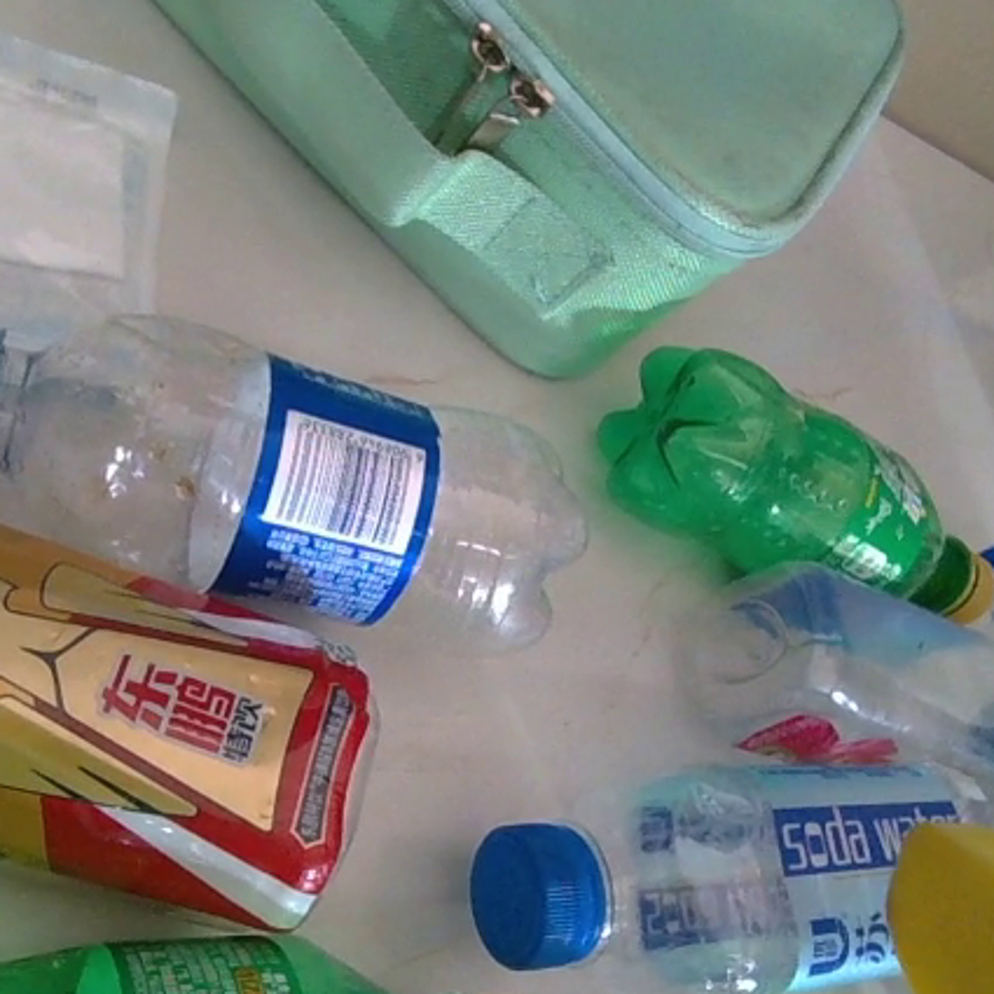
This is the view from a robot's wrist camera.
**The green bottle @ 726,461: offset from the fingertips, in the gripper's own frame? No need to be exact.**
right 0.09 meters, down 0.03 meters, forward 0.19 meters

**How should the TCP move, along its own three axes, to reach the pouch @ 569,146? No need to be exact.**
right 0.04 meters, up 0.06 meters, forward 0.20 meters

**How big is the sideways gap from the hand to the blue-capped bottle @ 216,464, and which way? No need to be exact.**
left 0.04 meters

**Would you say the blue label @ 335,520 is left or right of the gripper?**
left

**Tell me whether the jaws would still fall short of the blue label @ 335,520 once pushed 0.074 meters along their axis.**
yes

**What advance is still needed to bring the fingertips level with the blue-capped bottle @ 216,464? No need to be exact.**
0.10 meters

